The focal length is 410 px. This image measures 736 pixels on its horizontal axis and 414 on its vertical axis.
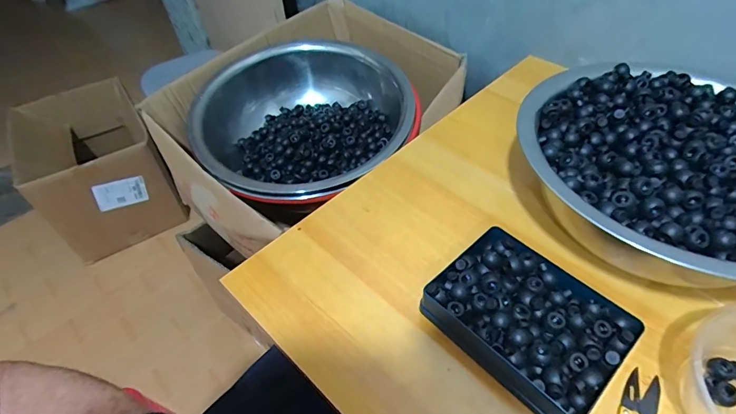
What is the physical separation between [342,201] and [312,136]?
197 mm

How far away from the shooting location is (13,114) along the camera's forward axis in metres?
1.026

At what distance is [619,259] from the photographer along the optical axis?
0.370m

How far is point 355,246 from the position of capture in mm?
416

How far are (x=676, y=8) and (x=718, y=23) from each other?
0.050 m

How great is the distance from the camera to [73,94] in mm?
1036

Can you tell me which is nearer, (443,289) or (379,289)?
(443,289)

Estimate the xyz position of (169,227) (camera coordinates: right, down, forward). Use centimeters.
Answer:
(-51.5, 5.4, 105.3)

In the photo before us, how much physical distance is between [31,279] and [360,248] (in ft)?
3.202

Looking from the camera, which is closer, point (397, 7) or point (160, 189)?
point (397, 7)

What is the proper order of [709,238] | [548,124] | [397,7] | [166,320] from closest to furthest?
[709,238] → [548,124] → [397,7] → [166,320]

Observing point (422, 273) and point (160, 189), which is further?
point (160, 189)

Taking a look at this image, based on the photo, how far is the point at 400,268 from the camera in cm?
39.7

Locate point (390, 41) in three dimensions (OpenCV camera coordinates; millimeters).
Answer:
(43, -318, 782)

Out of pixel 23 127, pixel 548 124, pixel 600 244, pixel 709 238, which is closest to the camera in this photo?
pixel 709 238

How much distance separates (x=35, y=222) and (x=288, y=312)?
952 millimetres

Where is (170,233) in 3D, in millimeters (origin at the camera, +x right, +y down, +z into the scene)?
(-517, 68, 1063)

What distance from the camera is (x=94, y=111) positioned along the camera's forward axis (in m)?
1.094

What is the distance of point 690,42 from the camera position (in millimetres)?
507

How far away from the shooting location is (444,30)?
0.762 meters

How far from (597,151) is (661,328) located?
0.546 feet

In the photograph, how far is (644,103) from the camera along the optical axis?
41.6cm
